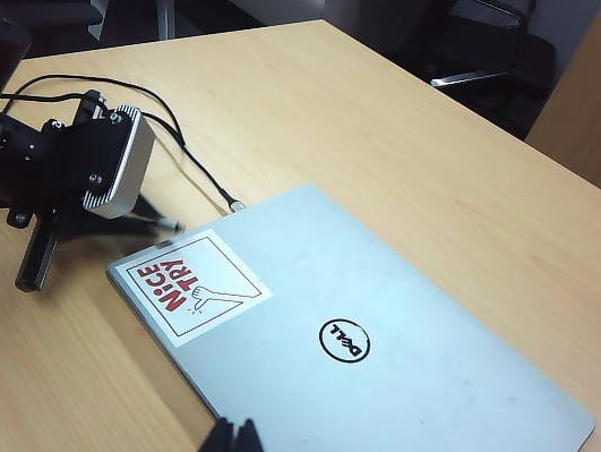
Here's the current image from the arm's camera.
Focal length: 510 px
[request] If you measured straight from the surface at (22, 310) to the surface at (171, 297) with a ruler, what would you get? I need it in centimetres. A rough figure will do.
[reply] About 11 cm.
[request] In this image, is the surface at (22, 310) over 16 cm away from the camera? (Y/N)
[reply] Y.
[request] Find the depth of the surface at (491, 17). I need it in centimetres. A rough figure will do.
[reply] About 227 cm.
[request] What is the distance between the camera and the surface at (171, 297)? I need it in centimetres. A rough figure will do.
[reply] About 39 cm.
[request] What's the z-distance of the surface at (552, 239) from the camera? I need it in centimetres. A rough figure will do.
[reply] About 59 cm.
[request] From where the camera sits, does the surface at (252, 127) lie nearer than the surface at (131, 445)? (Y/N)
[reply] N.
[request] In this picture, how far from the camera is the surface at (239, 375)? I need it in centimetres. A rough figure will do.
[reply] About 35 cm.
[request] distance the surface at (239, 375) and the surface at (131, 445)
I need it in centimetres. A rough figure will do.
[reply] About 8 cm.
